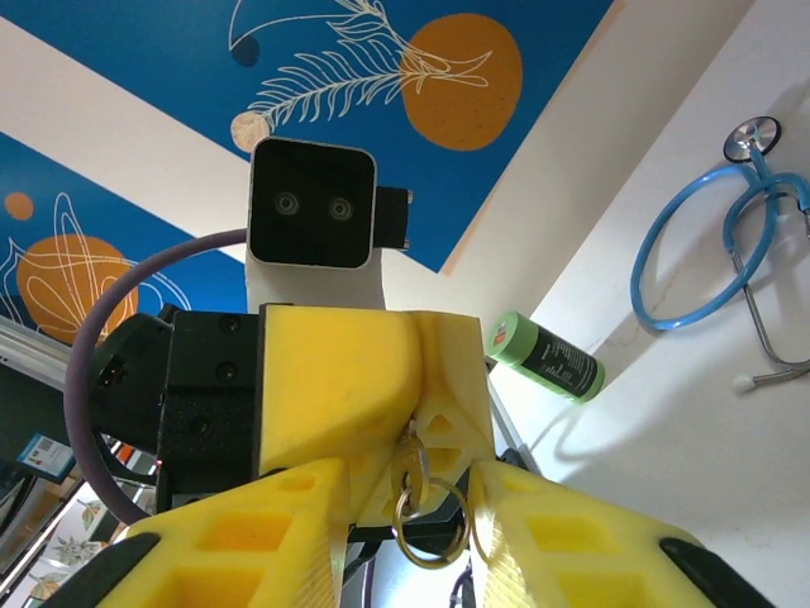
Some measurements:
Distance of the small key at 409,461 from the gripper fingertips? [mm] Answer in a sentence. The distance separating the small key at 409,461 from the fingertips is 4 mm.
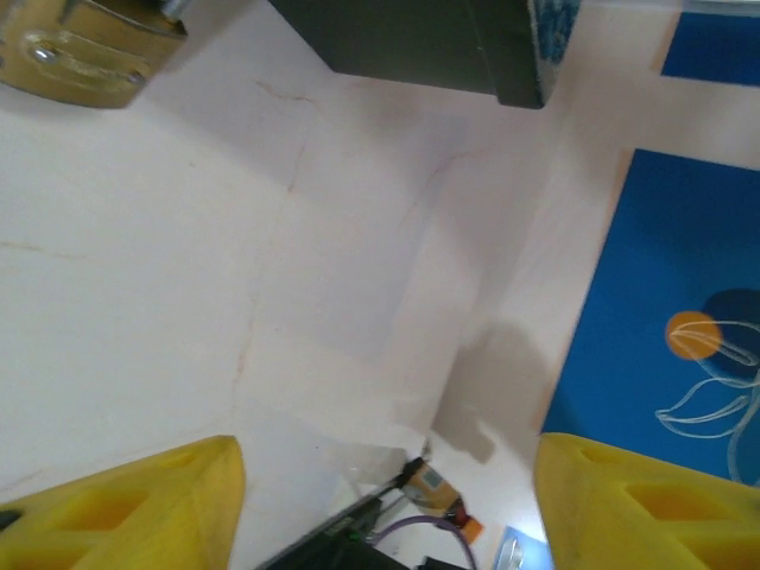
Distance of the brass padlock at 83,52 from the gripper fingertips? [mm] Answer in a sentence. The distance separating the brass padlock at 83,52 from the fingertips is 98 mm.
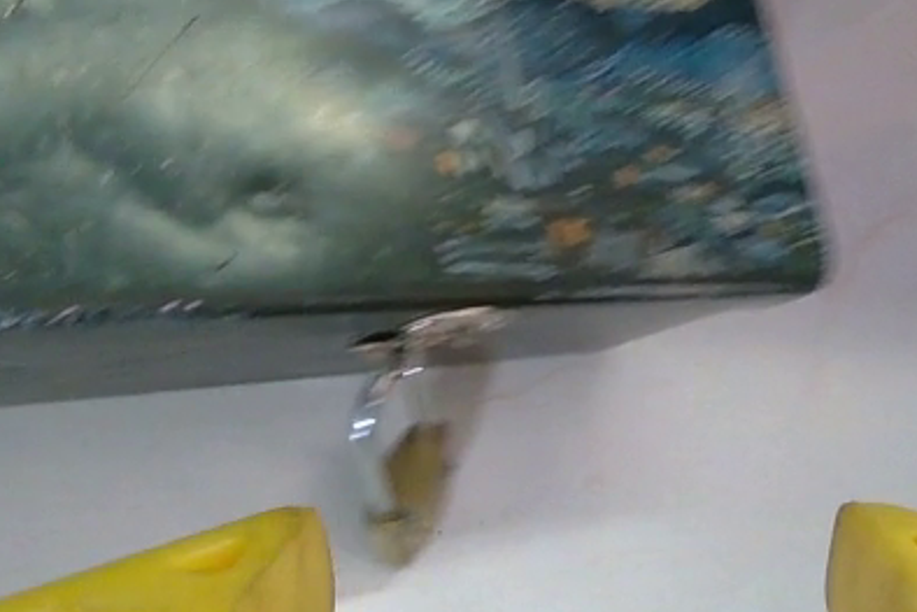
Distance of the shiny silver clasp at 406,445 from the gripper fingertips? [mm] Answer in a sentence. The distance separating the shiny silver clasp at 406,445 from the fingertips is 133 mm.
